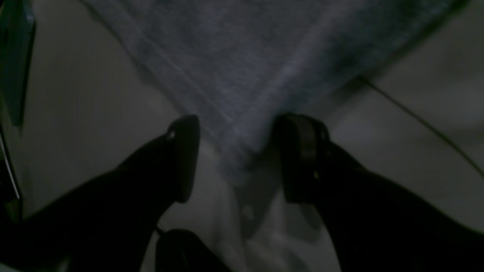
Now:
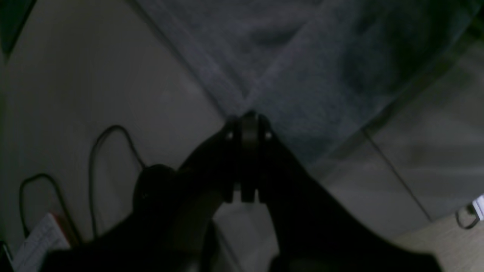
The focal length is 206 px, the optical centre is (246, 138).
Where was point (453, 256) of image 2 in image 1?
out of view
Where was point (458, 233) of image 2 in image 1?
out of view
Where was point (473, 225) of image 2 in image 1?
out of view
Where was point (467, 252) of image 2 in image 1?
out of view
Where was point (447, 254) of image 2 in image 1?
out of view
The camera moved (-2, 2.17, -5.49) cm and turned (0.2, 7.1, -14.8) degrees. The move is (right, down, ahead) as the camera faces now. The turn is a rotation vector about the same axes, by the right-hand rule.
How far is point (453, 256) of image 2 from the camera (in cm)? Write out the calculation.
In image 1: out of view, so can't triangulate
Depth ≈ 72.1 cm
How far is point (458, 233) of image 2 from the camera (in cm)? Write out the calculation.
In image 1: out of view, so can't triangulate
Depth ≈ 71.2 cm
